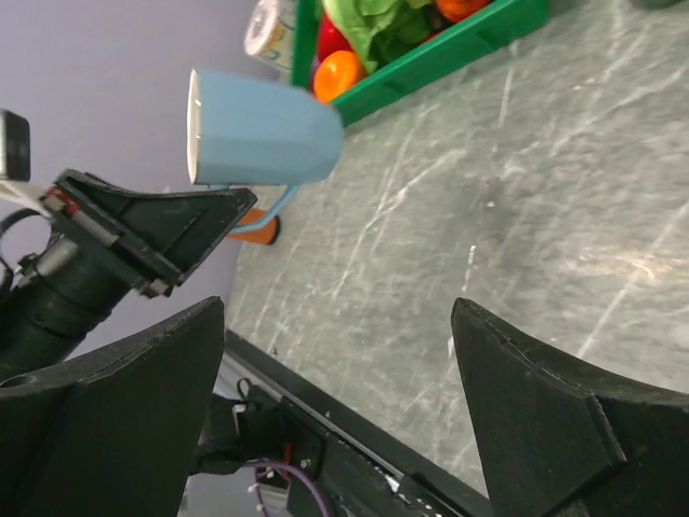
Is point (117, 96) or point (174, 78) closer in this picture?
point (117, 96)

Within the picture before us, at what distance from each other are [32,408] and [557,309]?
1.158 ft

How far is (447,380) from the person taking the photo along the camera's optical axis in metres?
0.41

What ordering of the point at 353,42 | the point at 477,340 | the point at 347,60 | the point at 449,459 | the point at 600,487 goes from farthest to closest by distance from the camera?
1. the point at 347,60
2. the point at 353,42
3. the point at 449,459
4. the point at 477,340
5. the point at 600,487

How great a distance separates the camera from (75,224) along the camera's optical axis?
10.38 inches

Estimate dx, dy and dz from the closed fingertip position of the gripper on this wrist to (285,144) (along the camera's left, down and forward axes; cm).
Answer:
(4.2, -9.8, 15.3)

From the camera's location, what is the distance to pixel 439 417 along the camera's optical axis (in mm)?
409

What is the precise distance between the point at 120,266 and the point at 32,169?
481mm

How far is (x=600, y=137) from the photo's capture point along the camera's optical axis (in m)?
0.34

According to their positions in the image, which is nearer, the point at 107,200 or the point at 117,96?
the point at 107,200

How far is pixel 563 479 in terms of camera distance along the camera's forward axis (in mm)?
70

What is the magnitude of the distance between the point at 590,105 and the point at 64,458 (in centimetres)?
40.6

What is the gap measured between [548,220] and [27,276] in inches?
15.46

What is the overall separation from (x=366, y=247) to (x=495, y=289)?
0.613 ft

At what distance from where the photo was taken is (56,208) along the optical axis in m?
0.26

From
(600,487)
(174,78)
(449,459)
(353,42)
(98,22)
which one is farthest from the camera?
(174,78)

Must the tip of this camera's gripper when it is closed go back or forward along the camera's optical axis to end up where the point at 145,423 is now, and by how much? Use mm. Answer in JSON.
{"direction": "back", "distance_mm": 56}

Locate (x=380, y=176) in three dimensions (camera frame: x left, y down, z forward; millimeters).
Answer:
(-35, -100, 532)

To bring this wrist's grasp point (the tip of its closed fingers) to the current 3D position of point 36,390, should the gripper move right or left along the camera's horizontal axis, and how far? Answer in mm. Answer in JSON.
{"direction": "left", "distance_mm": 46}

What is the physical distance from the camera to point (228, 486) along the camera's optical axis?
26.57 inches

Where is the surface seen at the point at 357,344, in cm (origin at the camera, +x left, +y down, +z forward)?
(-0.7, 10.6, 51.3)

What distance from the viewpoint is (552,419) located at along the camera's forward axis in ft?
0.24

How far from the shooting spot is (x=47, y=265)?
0.897 feet

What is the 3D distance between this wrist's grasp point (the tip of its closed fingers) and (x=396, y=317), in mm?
332

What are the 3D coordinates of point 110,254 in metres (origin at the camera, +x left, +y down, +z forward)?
(0.156, -0.001, 0.270)

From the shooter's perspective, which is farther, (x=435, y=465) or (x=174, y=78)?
(x=174, y=78)

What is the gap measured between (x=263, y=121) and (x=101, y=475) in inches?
9.98
